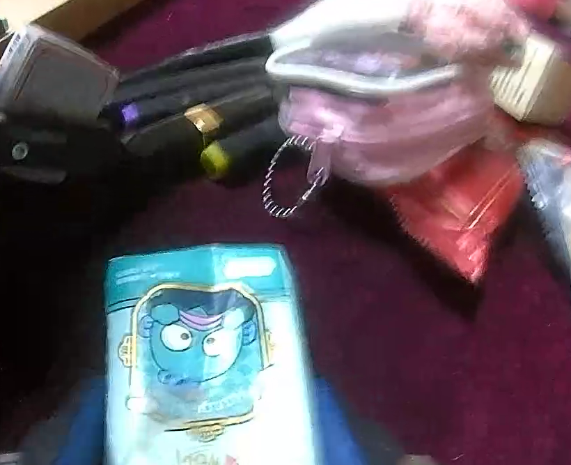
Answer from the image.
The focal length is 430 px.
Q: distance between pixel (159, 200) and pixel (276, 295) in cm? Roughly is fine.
That's roughly 7 cm.

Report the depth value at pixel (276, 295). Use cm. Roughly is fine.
The camera is 12 cm from pixel (276, 295).

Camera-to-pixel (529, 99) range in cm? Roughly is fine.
Somewhere near 19 cm.

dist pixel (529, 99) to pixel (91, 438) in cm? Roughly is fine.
I get 23 cm.

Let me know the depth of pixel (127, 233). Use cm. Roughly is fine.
Around 15 cm.

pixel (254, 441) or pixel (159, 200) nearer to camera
Looks like pixel (254, 441).

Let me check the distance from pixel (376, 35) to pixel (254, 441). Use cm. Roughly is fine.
That's roughly 15 cm.

